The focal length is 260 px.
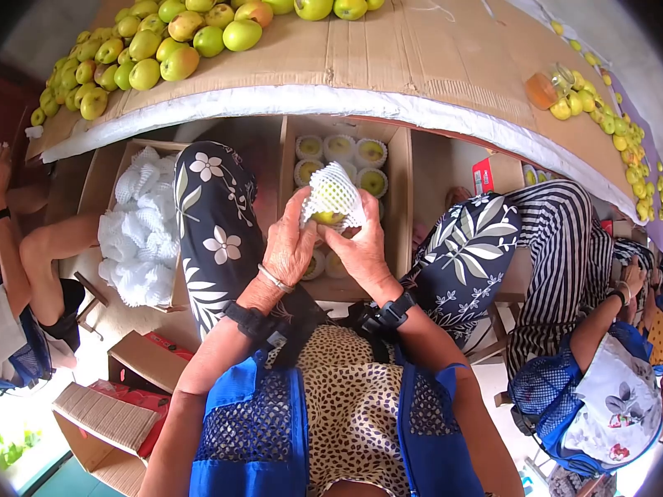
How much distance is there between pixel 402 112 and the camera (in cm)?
32.8

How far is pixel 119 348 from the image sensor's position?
0.51 meters

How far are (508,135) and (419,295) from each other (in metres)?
0.32

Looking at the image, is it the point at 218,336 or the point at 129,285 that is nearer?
the point at 218,336

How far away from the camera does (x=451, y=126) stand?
13.11 inches

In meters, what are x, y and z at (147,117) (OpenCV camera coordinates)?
(-0.319, -0.234, 0.313)

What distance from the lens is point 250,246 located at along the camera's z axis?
336mm

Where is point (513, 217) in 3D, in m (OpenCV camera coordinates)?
(0.278, -0.051, 0.314)

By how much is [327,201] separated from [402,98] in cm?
20.1

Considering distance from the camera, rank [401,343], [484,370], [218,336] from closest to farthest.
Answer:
[218,336]
[401,343]
[484,370]

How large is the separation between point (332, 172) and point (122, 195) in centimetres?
49.1

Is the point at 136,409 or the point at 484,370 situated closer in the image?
the point at 136,409

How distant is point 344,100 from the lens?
1.072 feet

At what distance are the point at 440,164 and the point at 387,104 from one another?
53.4 cm

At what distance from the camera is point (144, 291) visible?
427 mm

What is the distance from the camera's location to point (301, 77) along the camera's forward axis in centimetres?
31.5

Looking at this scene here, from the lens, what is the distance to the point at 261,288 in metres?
0.30

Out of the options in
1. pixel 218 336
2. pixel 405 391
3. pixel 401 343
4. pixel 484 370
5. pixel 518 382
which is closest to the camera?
pixel 405 391

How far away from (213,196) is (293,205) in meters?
0.10

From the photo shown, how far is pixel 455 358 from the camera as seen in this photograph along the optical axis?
11.98 inches

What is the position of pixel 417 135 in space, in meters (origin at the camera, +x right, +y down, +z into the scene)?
(0.294, -0.389, 0.778)

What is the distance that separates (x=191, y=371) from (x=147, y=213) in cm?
37.7

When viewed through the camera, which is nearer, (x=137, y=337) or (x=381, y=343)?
(x=381, y=343)
